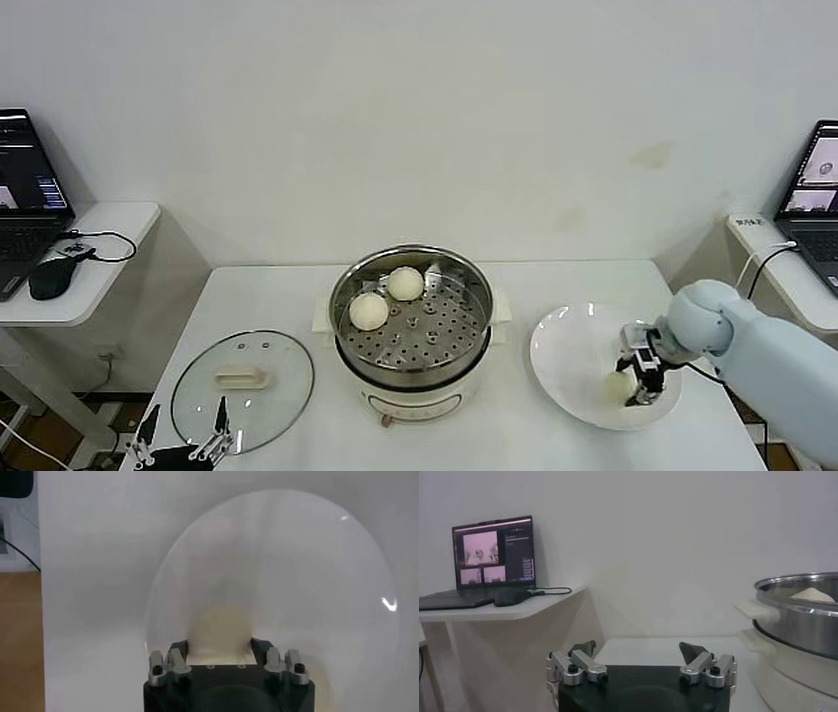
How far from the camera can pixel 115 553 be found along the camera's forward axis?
0.231 meters

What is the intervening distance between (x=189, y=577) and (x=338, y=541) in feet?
0.594

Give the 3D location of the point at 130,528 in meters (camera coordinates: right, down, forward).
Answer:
(-0.087, -0.073, 0.233)

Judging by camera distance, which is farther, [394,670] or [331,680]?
[394,670]

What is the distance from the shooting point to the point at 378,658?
0.272m

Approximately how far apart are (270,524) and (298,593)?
0.295 ft

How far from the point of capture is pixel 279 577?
0.848 feet

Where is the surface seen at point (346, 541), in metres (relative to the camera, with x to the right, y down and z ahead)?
(0.160, -0.063, 0.254)

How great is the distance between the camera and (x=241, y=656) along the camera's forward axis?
234mm

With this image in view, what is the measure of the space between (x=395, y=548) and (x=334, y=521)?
123 mm

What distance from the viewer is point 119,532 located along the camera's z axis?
231 mm

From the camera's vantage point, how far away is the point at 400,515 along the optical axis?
11.50 inches

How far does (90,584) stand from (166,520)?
0.107 meters

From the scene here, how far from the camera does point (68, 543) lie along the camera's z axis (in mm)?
223

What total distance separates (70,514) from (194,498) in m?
0.131

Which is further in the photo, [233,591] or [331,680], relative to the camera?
[331,680]

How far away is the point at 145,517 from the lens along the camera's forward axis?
0.771 feet

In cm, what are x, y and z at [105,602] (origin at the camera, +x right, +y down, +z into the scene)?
(-11.4, 0.7, 23.2)

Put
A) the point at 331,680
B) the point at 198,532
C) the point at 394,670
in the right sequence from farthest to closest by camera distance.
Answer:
the point at 394,670
the point at 331,680
the point at 198,532

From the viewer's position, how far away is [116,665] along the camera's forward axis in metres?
0.238

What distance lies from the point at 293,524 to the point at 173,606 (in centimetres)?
16.3

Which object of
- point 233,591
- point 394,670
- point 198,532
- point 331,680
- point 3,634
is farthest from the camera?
point 3,634

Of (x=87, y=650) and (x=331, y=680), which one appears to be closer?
(x=87, y=650)
